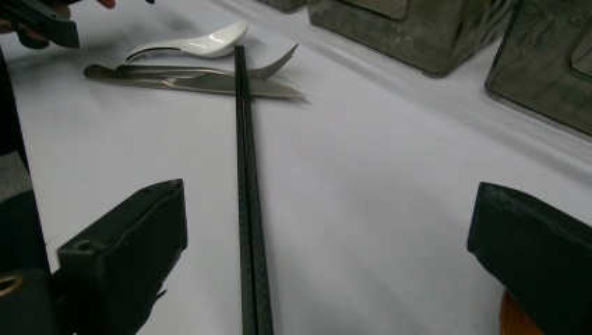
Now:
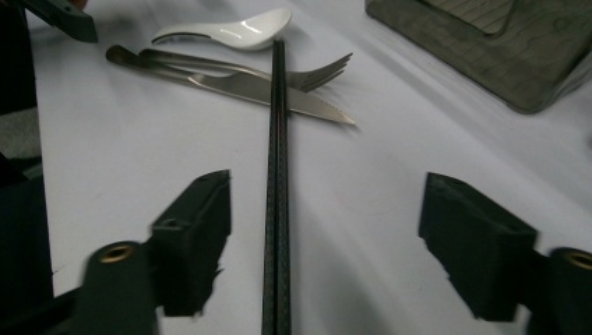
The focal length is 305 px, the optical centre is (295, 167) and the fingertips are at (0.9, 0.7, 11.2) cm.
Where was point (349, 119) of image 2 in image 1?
[300, 94]
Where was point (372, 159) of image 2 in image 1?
[321, 122]
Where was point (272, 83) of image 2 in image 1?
[236, 76]
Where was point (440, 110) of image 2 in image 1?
[373, 83]
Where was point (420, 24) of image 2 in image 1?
[350, 22]
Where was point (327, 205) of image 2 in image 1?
[288, 158]
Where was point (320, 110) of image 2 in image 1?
[276, 91]
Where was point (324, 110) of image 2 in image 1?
[280, 91]
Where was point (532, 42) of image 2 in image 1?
[427, 20]
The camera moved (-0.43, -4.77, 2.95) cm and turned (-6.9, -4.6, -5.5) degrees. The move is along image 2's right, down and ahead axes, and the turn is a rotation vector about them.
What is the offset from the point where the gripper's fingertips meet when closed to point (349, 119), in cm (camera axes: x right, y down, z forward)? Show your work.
Same point in image 1: (300, 94)
Lens distortion: small
Without the rotation = (300, 94) rotated by (6.9, 4.6, 5.5) degrees = (334, 55)
Parallax in y = 55 - 119 = -64 px
Pixels from centre = 55 - 167 = -112 px
Depth = (focal length * move down - pixels from centre * move ahead) / parallax = (305 * (-4.77) - (-112) * 2.95) / (-64) = (-1454.85 - (-330.4)) / (-64) = -1124.45 / (-64) = 17.6 cm
Right of the camera = (x - centre x) * depth / focal length = (349 - 295) * 17.6 / 305 = 3.1 cm
Down from the camera = (y - centre y) * depth / focal length = (119 - 167) * 17.6 / 305 = -2.8 cm
From the fingertips = (right, down, depth) - fingertips = (3.1, -2.8, 17.6) - (0.9, 0.7, 11.2) = (2.2, -3.5, 6.4) cm
If I closed now, would that point be between the fingertips? no
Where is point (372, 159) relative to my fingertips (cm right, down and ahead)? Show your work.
Same point in image 1: (321, 122)
Lens distortion: small
Without the rotation = (321, 122) rotated by (6.9, 4.6, 5.5) degrees = (353, 87)
Parallax in y = 87 - 159 = -72 px
Pixels from centre = 87 - 167 = -80 px
Depth = (focal length * move down - pixels from centre * move ahead) / parallax = (305 * (-4.77) - (-80) * 2.95) / (-72) = (-1454.85 - (-236)) / (-72) = -1218.85 / (-72) = 16.9 cm
Right of the camera = (x - centre x) * depth / focal length = (372 - 295) * 16.9 / 305 = 4.3 cm
Down from the camera = (y - centre y) * depth / focal length = (159 - 167) * 16.9 / 305 = -0.4 cm
From the fingertips = (right, down, depth) - fingertips = (4.3, -0.4, 16.9) - (0.9, 0.7, 11.2) = (3.4, -1.1, 5.7) cm
If I closed now, would that point be between the fingertips? no
